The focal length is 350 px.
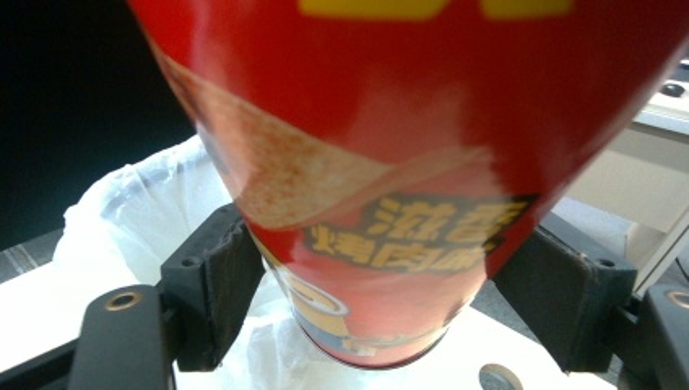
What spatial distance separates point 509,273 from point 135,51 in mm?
1233

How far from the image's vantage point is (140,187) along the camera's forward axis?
256 mm

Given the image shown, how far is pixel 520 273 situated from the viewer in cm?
8.5

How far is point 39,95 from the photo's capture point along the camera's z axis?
0.940 m

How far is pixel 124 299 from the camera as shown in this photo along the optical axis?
6.2 cm

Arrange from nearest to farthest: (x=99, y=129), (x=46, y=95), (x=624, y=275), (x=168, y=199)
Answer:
(x=624, y=275), (x=168, y=199), (x=46, y=95), (x=99, y=129)

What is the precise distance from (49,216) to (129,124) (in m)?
0.384

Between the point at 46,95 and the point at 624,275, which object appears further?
the point at 46,95

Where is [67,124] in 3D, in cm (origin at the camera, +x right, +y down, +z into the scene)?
(-79.7, -20.3, 101.0)

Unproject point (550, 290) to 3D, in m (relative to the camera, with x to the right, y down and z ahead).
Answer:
(0.044, 0.021, 0.076)

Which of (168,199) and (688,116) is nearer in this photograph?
(168,199)

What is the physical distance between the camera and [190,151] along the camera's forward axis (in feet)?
0.950

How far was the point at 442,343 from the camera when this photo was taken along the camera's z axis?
1.410ft

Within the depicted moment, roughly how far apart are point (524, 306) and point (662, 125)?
147.3 centimetres

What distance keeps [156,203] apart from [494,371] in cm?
40.6

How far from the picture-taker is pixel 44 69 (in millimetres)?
923

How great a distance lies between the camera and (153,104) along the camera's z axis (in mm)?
1137

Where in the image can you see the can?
(390, 194)
